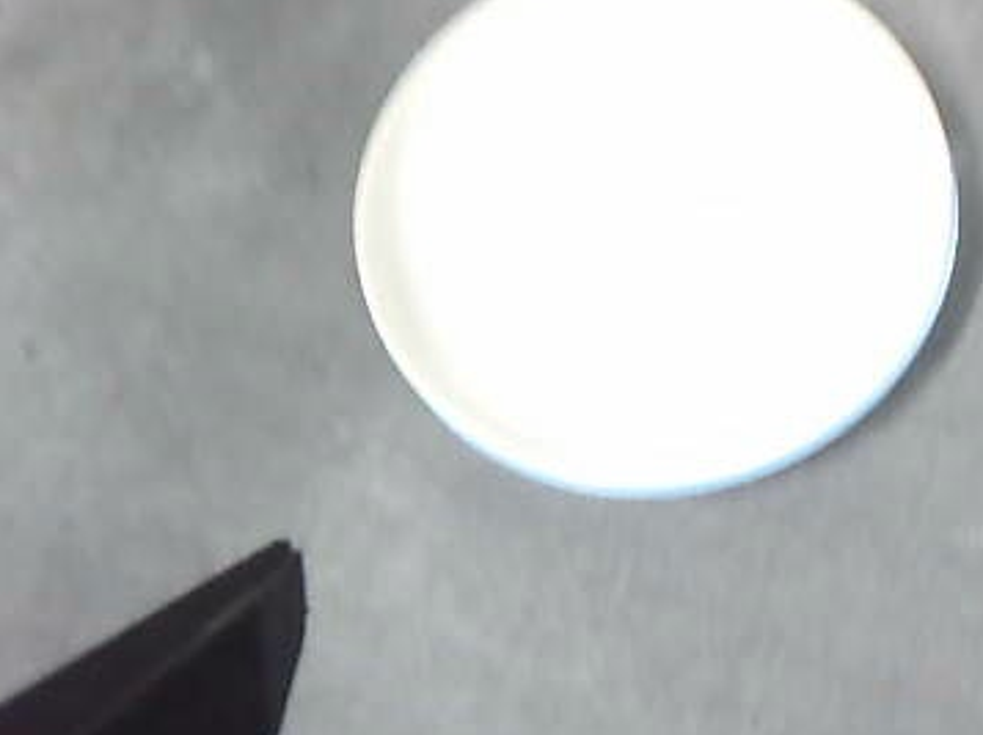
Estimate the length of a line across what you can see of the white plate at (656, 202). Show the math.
True size: about 21.0 cm
Edge pixels: (356, 218), (954, 218)
Apparent size = 954 - 356 = 598 px
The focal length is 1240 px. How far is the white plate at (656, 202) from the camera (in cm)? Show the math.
Depth = focal length * true size / apparent size = 1240 * 21.0 / 598 = 43.5 cm
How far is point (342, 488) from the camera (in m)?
0.419
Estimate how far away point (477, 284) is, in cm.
43.9
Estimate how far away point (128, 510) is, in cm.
42.8
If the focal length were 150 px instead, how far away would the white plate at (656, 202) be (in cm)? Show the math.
Depth = focal length * true size / apparent size = 150 * 21.0 / 598 = 5.3 cm
